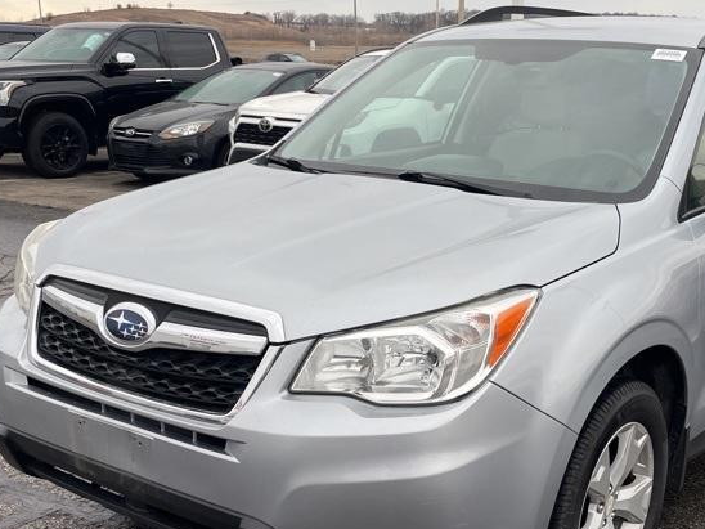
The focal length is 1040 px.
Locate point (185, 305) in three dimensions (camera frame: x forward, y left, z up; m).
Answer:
(2.67, 0.42, -0.11)

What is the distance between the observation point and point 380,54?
461 inches

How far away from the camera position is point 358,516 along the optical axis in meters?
2.44

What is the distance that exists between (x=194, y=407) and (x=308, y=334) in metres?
0.36

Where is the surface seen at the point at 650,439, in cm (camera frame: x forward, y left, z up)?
(311, -91, -53)

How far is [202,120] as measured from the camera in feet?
39.8

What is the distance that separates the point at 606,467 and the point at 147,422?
50.8 inches

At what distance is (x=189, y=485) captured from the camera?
8.55 feet

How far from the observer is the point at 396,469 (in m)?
2.41

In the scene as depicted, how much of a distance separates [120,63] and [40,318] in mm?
10991

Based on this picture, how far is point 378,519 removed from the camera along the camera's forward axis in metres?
2.44

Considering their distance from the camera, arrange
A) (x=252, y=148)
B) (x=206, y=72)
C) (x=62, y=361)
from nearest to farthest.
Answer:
(x=62, y=361)
(x=252, y=148)
(x=206, y=72)

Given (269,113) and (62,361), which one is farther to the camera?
(269,113)

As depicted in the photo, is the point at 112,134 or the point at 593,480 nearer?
the point at 593,480

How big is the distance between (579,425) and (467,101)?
179 cm

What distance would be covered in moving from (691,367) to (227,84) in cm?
1083

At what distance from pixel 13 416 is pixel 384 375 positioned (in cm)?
121

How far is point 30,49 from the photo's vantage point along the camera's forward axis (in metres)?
14.8

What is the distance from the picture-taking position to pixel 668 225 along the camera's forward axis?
323 cm

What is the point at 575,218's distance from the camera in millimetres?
3063

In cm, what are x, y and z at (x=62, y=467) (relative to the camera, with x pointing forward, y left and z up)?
(296, 81, -57)

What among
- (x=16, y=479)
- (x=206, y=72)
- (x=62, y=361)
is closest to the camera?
(x=62, y=361)
